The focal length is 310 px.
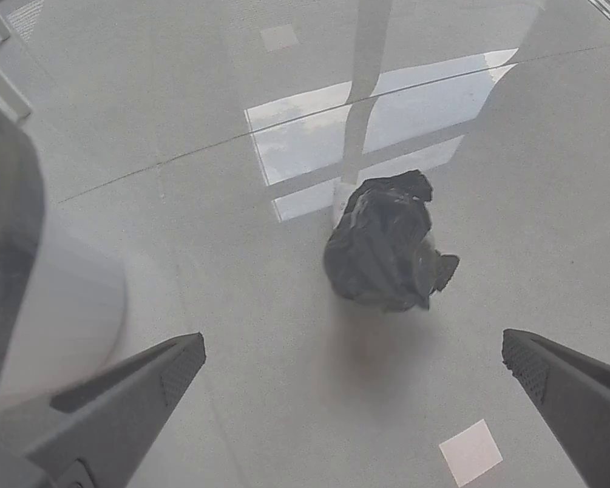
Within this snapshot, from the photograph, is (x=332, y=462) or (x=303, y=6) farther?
(x=303, y=6)

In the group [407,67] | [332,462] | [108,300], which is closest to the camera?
[332,462]

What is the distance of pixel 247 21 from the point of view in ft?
1.433

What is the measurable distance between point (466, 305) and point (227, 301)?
0.237 metres

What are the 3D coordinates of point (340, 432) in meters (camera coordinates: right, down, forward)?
(0.028, 0.172, 0.270)

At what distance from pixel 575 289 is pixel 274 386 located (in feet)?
1.118

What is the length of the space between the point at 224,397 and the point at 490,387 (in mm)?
250

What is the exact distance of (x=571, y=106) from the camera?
0.355 m

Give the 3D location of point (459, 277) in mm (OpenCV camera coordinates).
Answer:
(157, 38, 303)

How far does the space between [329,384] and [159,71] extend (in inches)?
18.62

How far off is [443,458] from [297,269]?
0.755 ft

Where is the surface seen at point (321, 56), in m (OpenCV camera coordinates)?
(0.019, -0.269, 0.403)

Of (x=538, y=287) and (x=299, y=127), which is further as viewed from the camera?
(x=299, y=127)

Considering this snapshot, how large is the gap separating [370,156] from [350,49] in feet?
0.635

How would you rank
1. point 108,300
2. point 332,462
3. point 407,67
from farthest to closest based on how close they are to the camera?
point 407,67, point 108,300, point 332,462

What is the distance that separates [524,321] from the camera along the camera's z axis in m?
0.281

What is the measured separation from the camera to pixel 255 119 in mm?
376

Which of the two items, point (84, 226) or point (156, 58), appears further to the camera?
point (156, 58)

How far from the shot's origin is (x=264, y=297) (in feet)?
1.024

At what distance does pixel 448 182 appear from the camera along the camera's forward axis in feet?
1.096

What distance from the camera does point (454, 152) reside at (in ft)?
1.130

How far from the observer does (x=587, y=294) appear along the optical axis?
0.279 m

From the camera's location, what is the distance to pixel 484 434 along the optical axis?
0.254 metres
